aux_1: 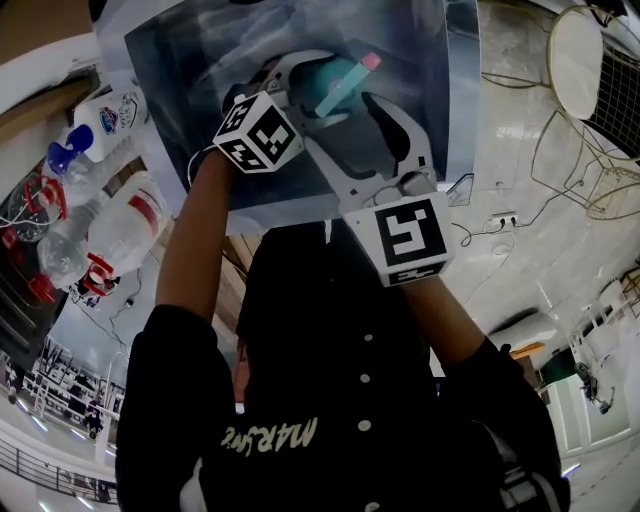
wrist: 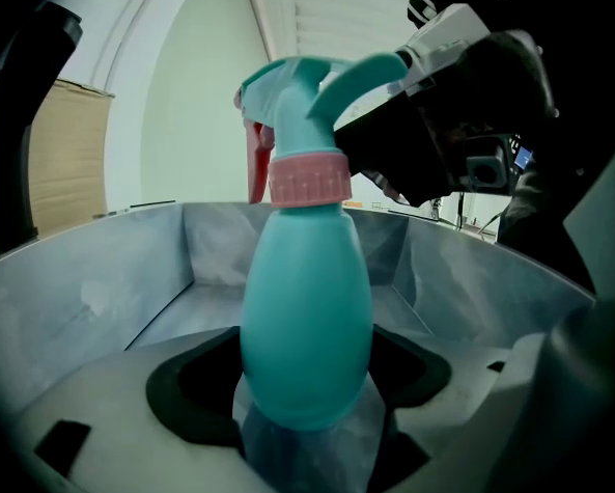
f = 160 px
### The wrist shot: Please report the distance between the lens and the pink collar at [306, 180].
63 mm.

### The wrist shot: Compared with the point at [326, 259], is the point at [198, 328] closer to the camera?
No.

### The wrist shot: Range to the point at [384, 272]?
246 mm.

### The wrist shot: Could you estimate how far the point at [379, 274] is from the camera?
246 mm.

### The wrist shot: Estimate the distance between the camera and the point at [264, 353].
71 mm.

